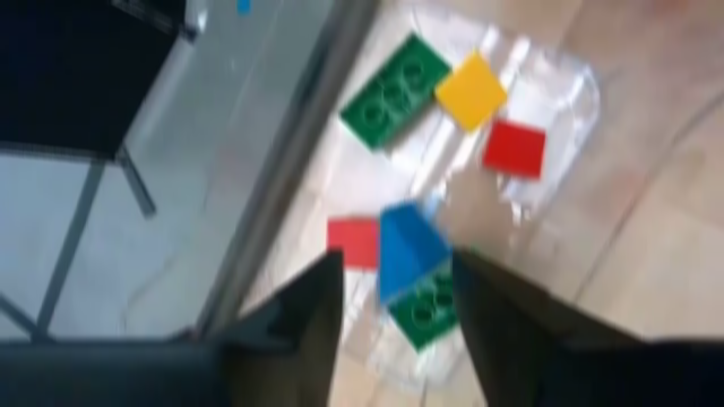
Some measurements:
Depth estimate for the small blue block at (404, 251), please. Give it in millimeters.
Its depth is about 207 millimetres.
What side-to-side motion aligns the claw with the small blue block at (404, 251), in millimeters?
For the small blue block at (404, 251): 12 millimetres to the right.
